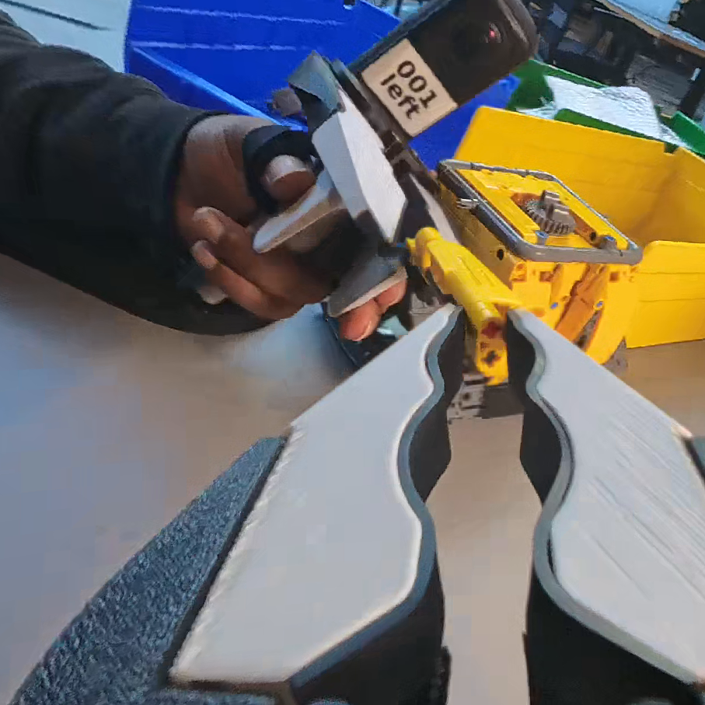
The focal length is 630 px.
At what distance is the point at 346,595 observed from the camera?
0.072 meters

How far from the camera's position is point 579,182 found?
0.588 m

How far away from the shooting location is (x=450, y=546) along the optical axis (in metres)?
0.277

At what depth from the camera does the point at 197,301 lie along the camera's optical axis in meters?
0.371

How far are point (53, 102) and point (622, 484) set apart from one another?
37.3 cm

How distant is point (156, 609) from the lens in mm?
75

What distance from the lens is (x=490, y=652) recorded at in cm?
23.8

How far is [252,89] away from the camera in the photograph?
0.650 meters

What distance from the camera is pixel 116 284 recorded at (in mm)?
368

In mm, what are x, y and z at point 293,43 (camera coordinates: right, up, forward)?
(-48, 306, 666)

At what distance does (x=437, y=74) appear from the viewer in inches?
11.93

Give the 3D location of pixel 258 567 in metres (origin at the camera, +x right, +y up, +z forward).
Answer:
(-0.010, -0.026, 0.078)

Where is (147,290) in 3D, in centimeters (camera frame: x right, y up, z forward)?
(-10.3, 3.2, 37.3)
